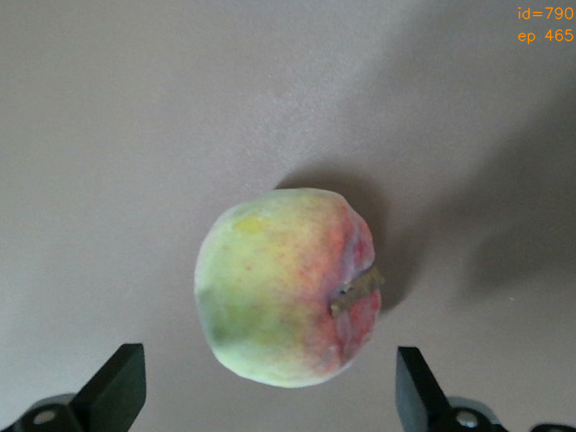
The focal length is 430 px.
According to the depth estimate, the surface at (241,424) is 264 mm from the camera.
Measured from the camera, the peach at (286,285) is 148 mm away.
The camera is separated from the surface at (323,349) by 152 mm.
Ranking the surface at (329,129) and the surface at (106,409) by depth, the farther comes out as the surface at (329,129).
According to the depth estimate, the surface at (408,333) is 210 mm from the camera.
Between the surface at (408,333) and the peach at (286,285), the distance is 93 mm.
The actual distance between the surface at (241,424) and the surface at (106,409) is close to 159 mm.
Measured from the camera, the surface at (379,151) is 188 mm away.
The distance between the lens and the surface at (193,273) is 243 mm.
